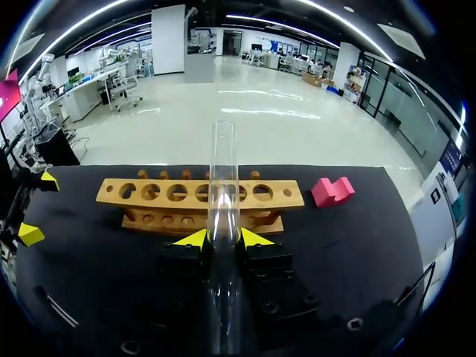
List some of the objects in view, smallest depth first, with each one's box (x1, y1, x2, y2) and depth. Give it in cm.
- wooden test tube rack: [97, 170, 304, 235], 14.2 cm
- pink plastic block: [312, 177, 355, 208], 23.2 cm
- office chair: [110, 58, 143, 112], 204.8 cm
- cardboard box: [302, 73, 323, 87], 431.9 cm
- office chair: [309, 65, 323, 76], 461.4 cm
- office chair: [298, 61, 309, 76], 477.1 cm
- white desk: [264, 54, 280, 70], 486.1 cm
- office chair: [252, 52, 264, 67], 491.1 cm
- office chair: [280, 55, 293, 72], 491.5 cm

